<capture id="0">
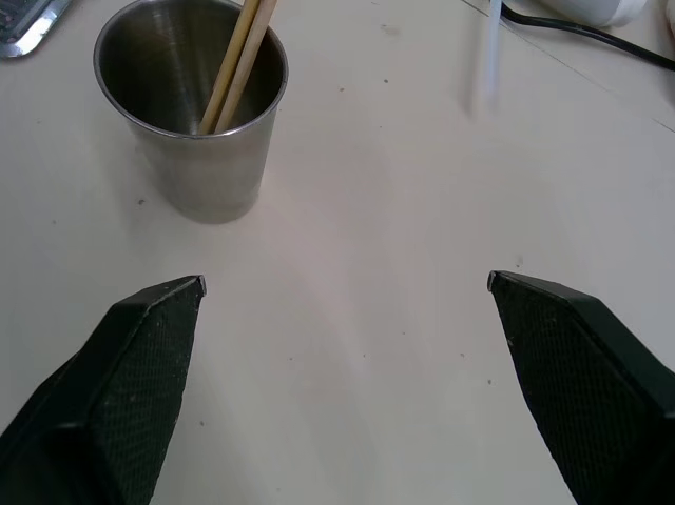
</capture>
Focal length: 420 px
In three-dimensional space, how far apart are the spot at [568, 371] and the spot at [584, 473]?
16 millimetres.

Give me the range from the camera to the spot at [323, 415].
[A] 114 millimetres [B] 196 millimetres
[B]

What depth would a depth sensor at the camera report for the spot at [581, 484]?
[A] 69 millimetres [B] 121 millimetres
[A]

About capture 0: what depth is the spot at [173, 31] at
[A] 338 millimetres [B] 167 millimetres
[B]

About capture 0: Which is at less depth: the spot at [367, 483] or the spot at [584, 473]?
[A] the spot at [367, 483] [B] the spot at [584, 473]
[B]

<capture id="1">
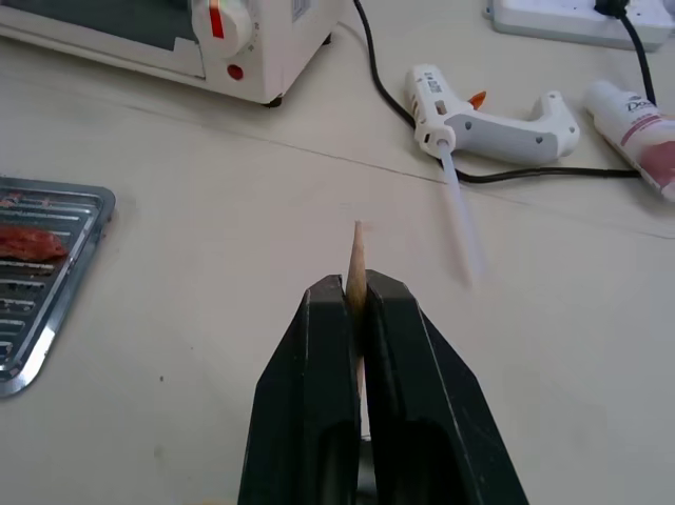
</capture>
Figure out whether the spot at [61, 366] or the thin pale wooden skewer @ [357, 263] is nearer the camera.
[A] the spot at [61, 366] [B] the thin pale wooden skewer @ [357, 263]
[B]

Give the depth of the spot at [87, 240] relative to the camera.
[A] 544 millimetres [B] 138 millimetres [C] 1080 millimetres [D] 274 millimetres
[D]

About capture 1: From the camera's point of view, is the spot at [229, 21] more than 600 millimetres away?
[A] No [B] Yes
[A]

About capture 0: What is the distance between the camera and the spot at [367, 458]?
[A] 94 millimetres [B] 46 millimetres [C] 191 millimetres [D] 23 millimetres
[C]

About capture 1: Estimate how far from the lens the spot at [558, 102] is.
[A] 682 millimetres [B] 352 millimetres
[B]

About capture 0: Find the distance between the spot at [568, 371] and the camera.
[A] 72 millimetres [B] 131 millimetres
[A]

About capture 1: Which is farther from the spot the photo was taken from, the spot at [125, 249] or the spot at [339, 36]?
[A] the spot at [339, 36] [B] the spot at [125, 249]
[A]

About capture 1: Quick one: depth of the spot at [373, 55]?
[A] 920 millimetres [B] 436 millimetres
[B]

